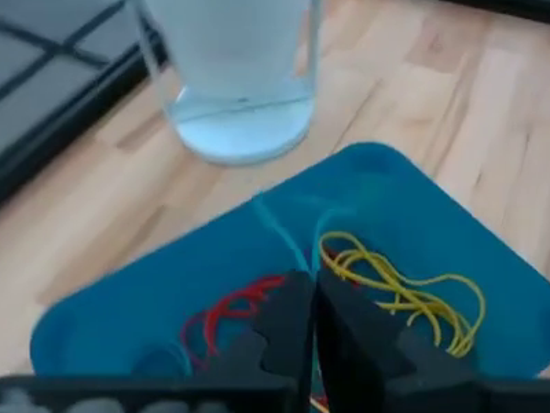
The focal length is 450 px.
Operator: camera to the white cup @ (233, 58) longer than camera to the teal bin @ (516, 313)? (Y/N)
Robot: Y.
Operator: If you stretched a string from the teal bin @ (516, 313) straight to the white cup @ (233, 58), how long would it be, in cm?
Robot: I get 20.1 centimeters.
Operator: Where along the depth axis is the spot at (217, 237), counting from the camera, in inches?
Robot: The camera is 8.3 inches from the spot at (217, 237).
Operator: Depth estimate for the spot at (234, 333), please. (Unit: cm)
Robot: 22.9 centimeters.
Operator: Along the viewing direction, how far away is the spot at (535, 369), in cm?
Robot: It's roughly 17.9 centimeters from the lens.
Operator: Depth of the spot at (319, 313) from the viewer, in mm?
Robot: Depth: 91 millimeters.
